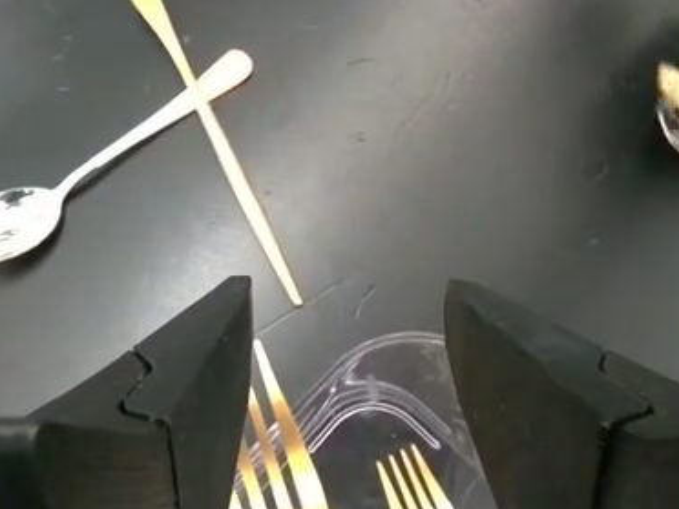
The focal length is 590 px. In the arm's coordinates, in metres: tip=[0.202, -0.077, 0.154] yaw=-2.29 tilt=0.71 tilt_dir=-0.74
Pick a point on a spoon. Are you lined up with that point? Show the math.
Spoon: at (6, 223)
Where the gripper would land if it went straight down: (313, 373)
Gap right in the image ≈ -0.143 m
Gap up in the image ≈ 0.066 m
Image right, in the arm's axes = (cos(yaw), sin(yaw)) = (cos(-2.29), sin(-2.29)) = (-0.659, -0.752)
Image up, in the arm's axes = (-sin(yaw), cos(yaw)) = (0.752, -0.659)
Move = gap right × image right + gap up × image up = -0.143 × (-0.659, -0.752) + 0.066 × (0.752, -0.659) = (0.144, 0.064) m
New position = tip + move = (0.202, -0.077) + (0.144, 0.064) = (0.346, -0.013) m
Distance to move = √(0.144² + 0.064²) = 0.158 m
Lined up (within 0.02 m)? 0.158 ≥ 0.02, so no
